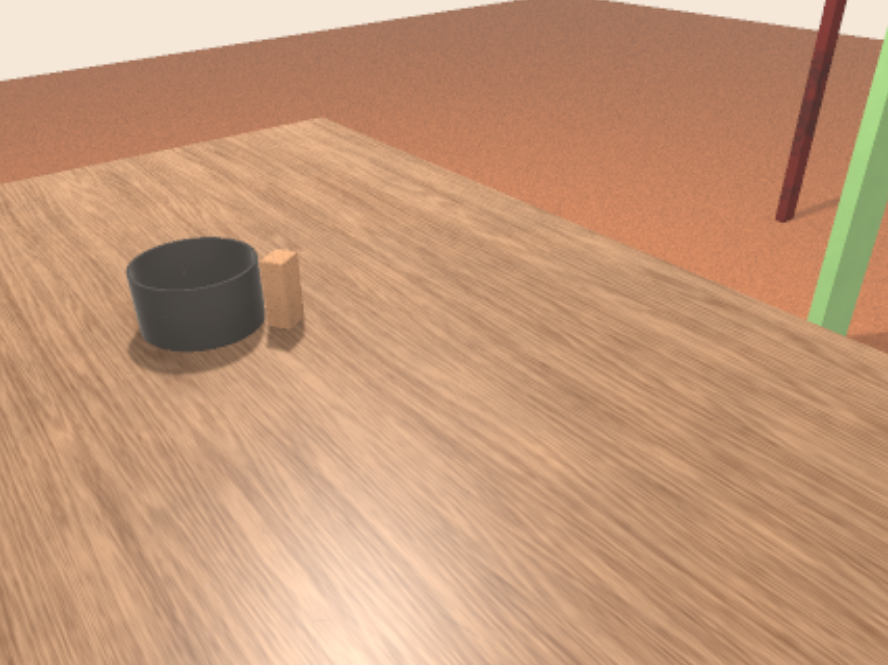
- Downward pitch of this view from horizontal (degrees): 29
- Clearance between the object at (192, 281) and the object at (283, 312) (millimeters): 6
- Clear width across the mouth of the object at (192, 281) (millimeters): 96
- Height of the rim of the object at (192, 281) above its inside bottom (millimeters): 49
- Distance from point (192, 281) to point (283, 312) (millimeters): 108
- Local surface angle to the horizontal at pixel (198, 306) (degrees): 90
